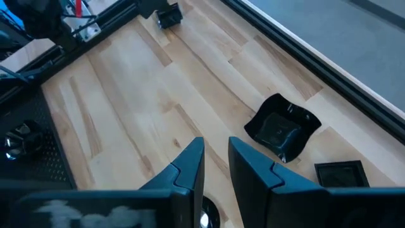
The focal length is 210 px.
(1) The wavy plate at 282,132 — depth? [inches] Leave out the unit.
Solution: 13.5
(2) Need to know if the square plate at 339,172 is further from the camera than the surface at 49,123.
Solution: Nope
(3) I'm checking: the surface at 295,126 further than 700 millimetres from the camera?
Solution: Nope
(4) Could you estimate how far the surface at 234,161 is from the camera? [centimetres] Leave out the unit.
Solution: 9.5
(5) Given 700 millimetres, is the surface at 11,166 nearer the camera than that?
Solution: Yep
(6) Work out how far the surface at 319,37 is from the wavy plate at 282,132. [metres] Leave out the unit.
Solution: 1.282
